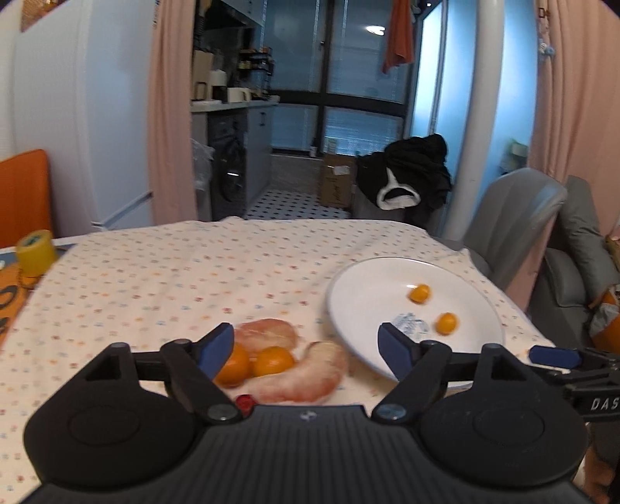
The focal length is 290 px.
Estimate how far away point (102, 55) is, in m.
0.553
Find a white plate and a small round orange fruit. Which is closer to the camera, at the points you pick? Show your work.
White plate: at (367, 294), depth ≈ 33.9 cm
Small round orange fruit: at (274, 359), depth ≈ 22.7 cm
Depths: 22.7 < 33.9
Answer: small round orange fruit
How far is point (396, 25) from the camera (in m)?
1.439
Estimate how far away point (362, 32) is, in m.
2.002
